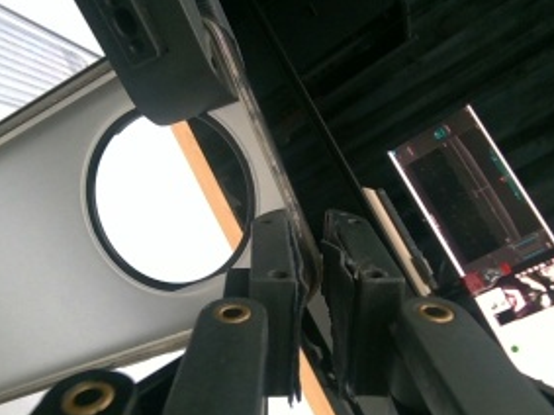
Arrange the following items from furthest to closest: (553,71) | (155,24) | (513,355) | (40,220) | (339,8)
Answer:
(553,71) > (339,8) > (513,355) > (40,220) > (155,24)

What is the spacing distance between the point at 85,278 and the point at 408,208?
186.6 centimetres

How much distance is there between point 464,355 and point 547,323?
1.75 metres

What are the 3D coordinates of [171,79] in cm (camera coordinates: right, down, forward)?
(-2.5, -3.1, 10.2)

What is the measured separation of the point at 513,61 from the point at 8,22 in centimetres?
206.2

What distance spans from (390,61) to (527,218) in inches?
38.61

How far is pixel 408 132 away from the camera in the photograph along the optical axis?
202.9 centimetres

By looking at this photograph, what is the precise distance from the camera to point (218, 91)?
10.5cm

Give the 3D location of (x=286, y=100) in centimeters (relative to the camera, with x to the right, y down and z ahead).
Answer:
(3.4, -38.3, 154.3)

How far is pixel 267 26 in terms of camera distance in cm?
131.1

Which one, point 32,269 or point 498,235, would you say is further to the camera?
point 498,235

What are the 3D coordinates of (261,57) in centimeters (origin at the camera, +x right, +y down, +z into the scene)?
(-5.7, -52.6, 150.9)

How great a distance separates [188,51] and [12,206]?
0.224 feet

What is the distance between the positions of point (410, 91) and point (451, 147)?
1.727ft

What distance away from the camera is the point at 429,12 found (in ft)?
6.67

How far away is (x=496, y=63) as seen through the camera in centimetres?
192.2

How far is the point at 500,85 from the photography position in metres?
1.91

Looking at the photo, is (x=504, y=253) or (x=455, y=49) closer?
(x=504, y=253)

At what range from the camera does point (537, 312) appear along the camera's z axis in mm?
1503

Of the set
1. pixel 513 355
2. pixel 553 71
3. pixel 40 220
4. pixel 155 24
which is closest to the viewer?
pixel 155 24

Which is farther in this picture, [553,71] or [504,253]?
[553,71]

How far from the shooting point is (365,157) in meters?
2.09

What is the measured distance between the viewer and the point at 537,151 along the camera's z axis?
1.84 m
